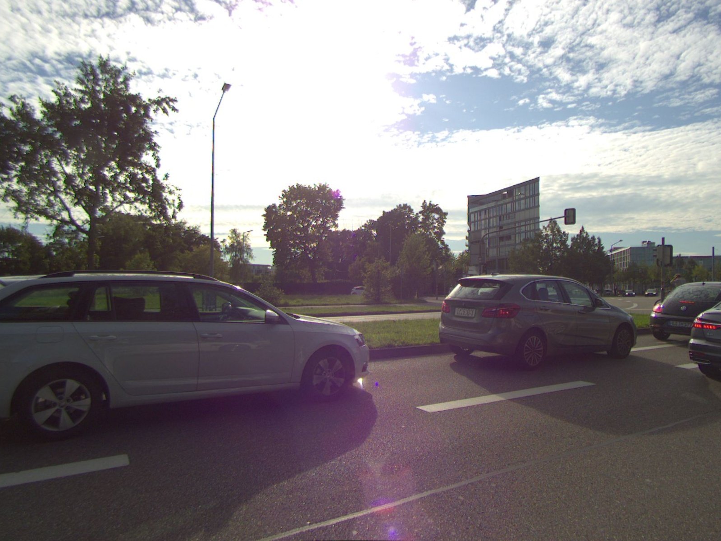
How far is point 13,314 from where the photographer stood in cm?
383

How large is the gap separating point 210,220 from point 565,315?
18.1 metres

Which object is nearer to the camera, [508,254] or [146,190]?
[146,190]

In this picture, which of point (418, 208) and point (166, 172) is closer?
point (166, 172)

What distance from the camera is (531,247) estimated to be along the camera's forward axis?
3131 inches

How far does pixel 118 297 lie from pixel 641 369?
7748mm

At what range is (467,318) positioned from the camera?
24.9 feet

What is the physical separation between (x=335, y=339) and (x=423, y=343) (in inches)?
157

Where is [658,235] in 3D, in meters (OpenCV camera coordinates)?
(13.99, -1.57, 20.95)

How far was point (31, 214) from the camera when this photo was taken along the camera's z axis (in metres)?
20.5

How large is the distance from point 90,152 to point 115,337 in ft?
63.9

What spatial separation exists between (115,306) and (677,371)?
7792 mm

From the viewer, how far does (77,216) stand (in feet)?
67.3

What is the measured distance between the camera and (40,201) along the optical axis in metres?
20.6

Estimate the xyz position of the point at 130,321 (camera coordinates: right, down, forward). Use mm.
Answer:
(-2215, 472, 4255)

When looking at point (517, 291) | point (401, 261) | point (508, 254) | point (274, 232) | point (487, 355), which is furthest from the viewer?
point (274, 232)

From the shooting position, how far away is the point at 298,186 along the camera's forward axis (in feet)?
262

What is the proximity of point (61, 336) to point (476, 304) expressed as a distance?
586cm

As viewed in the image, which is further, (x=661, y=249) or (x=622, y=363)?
(x=661, y=249)

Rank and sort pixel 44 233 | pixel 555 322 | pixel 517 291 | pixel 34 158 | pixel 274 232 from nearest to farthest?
pixel 555 322
pixel 517 291
pixel 34 158
pixel 44 233
pixel 274 232

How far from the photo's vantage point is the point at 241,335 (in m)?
4.76

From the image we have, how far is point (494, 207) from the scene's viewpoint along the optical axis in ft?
145

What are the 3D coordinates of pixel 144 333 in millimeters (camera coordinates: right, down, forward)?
(-2089, 587, 4271)
